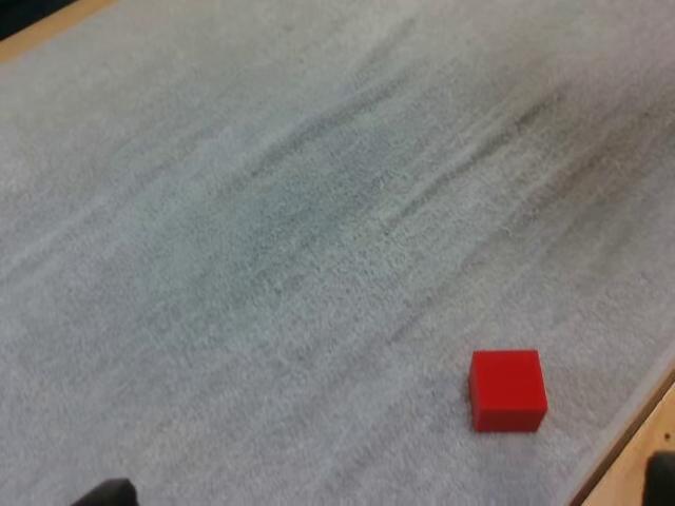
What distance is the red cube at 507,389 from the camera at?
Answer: Close to 36.8 centimetres.
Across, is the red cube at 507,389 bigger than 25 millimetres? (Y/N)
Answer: Y
